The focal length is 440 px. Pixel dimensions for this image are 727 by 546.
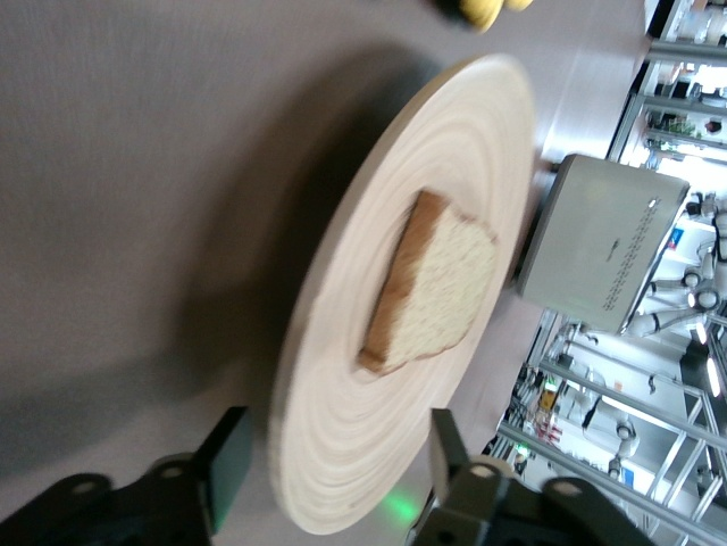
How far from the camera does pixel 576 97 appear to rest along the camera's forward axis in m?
0.64

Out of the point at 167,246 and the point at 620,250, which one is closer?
the point at 167,246

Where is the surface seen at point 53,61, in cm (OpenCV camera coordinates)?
(-7.6, -5.3, 10.6)

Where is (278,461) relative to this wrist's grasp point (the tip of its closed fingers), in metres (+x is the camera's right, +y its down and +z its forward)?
(-0.026, 0.014, 0.018)

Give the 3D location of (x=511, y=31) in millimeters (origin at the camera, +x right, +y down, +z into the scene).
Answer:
(113, -193, 342)

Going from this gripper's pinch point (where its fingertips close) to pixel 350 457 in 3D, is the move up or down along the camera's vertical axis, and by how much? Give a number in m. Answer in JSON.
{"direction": "down", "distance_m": 0.056}

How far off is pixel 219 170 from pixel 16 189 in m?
0.06

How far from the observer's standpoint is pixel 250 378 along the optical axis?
218 mm

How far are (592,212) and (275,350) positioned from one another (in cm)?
58.1

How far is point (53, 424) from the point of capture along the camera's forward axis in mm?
140

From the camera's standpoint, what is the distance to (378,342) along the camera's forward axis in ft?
0.87

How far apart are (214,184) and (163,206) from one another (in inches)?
0.83

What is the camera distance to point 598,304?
2.181 ft

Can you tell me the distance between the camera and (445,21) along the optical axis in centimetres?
25.4

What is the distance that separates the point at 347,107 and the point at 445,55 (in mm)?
102

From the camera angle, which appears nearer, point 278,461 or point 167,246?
point 167,246

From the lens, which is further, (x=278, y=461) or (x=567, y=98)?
(x=567, y=98)

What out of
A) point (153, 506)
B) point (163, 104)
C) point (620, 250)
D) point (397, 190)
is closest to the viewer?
point (153, 506)

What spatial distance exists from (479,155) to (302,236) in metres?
0.15

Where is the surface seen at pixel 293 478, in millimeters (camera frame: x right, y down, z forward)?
(-34, 94, 205)

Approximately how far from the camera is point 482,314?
0.43 m

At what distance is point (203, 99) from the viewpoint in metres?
0.14

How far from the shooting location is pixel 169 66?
13.0 cm

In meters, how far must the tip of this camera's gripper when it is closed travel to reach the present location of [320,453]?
0.09

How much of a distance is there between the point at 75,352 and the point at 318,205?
0.390 ft

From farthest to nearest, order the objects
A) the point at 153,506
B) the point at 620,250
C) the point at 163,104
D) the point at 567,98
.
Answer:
the point at 620,250
the point at 567,98
the point at 163,104
the point at 153,506

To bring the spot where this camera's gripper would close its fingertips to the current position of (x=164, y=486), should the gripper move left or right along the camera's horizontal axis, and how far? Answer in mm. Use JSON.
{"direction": "left", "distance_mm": 39}
